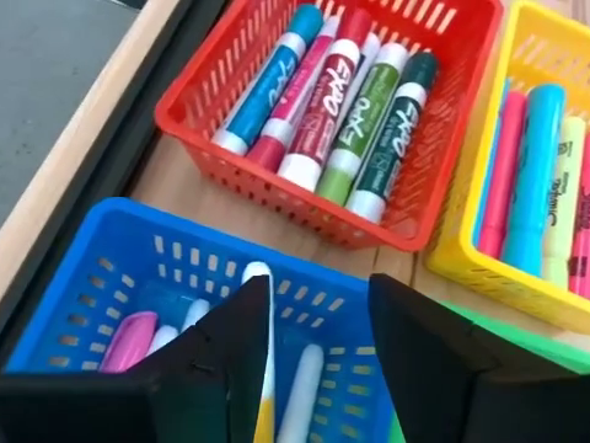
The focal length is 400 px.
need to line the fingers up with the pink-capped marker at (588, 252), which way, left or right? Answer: right
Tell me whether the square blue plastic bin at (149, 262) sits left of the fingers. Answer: yes
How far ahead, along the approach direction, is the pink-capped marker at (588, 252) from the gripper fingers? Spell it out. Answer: nine centimetres
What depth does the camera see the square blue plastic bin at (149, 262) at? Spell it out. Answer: seventeen centimetres
